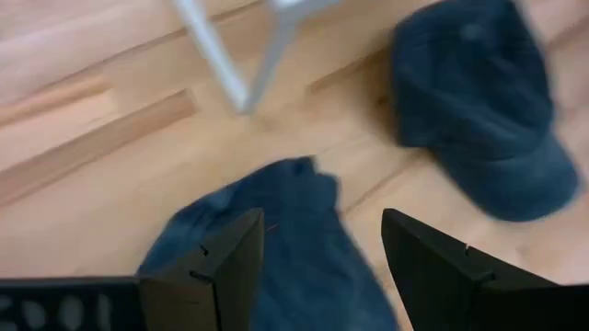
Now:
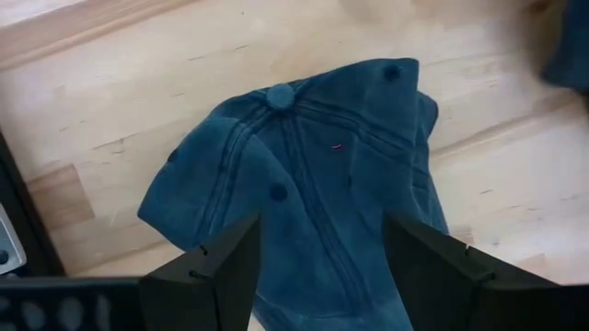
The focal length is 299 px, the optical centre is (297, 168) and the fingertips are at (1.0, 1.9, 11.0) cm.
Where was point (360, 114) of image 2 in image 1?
[282, 201]
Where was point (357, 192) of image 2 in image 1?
[295, 260]
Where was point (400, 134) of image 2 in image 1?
[315, 209]
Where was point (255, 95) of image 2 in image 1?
[200, 202]
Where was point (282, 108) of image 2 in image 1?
[224, 208]
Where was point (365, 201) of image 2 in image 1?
[303, 271]
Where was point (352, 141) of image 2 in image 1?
[279, 219]
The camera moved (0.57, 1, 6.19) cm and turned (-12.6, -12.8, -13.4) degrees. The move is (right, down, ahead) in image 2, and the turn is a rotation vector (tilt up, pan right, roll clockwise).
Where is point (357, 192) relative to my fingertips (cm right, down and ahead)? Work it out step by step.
Match in image 1: (295, 260)
Lens distortion: small
Corrected for the turn = (295, 260) rotated by (12.6, 12.8, 13.4) degrees = (348, 198)
Disparity in x = 348 - 357 = -9 px, too small to triangulate
Depth by eye ≈ 18.7 cm
Right of the camera = (x - centre x) × depth / focal length = (357 - 297) × 18.7 / 299 = 3.8 cm
Down from the camera = (y - centre y) × depth / focal length = (192 - 168) × 18.7 / 299 = 1.5 cm
From the fingertips = (right, down, depth) - fingertips = (3.8, 1.5, 18.7) - (1.0, 1.9, 11.0) = (2.8, -0.4, 7.7) cm
Between the fingers? no
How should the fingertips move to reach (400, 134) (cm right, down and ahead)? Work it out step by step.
Match in image 1: (315, 209)
Lens distortion: small
Corrected for the turn = (315, 209) rotated by (12.6, 12.8, 13.4) degrees = (381, 155)
Disparity in y = 155 - 134 = 21 px
Pixels from centre = 155 - 168 = -13 px
Depth = (focal length × move down - pixels from centre × move ahead) / disparity = (299 × 1 - (-13) × 6.19) / 21 = (299 - (-80.47)) / 21 = 379.47 / 21 = 18.1 cm
Right of the camera = (x - centre x) × depth / focal length = (400 - 297) × 18.1 / 299 = 6.2 cm
Down from the camera = (y - centre y) × depth / focal length = (134 - 168) × 18.1 / 299 = -2.1 cm
From the fingertips = (right, down, depth) - fingertips = (6.2, -2.1, 18.1) - (1.0, 1.9, 11.0) = (5.2, -4.0, 7.1) cm
Between the fingers? no
